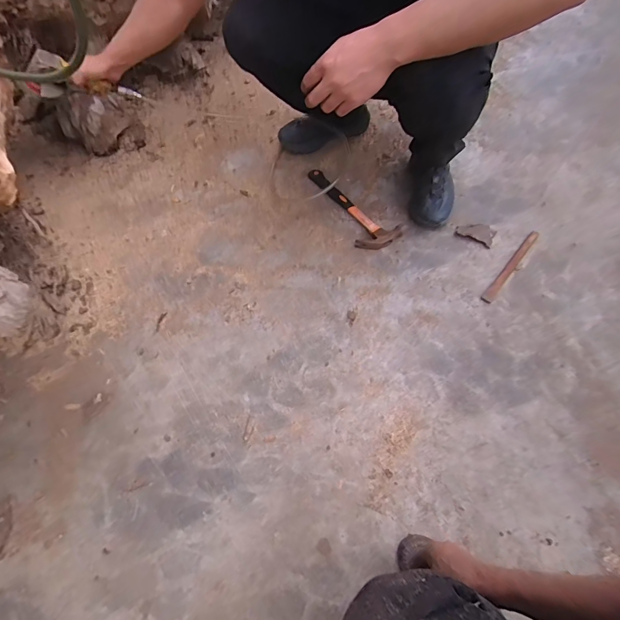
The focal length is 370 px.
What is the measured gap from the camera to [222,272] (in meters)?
0.934

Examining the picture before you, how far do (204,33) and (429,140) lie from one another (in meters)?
1.189

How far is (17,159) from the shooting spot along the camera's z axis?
118.7 cm

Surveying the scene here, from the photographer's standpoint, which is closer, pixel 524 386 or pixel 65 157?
pixel 524 386

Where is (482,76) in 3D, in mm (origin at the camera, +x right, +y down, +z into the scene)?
(269, -365, 571)

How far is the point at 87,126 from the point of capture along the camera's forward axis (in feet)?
3.572

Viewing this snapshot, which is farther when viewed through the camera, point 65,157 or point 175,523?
point 65,157

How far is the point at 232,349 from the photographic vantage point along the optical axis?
33.27 inches

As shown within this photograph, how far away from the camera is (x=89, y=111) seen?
3.542 feet

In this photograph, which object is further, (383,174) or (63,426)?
(383,174)

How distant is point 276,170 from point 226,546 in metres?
0.942

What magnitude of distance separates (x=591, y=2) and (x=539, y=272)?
1.079 metres

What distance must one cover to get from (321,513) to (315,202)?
75.2 cm

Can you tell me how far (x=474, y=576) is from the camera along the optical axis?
1.590 feet

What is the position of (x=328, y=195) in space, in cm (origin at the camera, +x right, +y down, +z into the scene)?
(5.1, -31.7, 101.1)

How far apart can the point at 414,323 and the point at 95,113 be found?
1089 mm

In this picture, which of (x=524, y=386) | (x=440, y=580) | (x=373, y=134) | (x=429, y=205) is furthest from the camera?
(x=373, y=134)

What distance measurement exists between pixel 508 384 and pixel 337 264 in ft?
1.539

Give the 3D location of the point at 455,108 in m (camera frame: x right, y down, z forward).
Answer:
(0.248, -0.344, 0.624)

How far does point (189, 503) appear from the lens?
2.297 feet

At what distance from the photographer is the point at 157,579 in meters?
0.648

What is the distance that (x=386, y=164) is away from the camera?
1.073 metres

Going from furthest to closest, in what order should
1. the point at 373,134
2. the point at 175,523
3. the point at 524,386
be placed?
the point at 373,134
the point at 524,386
the point at 175,523
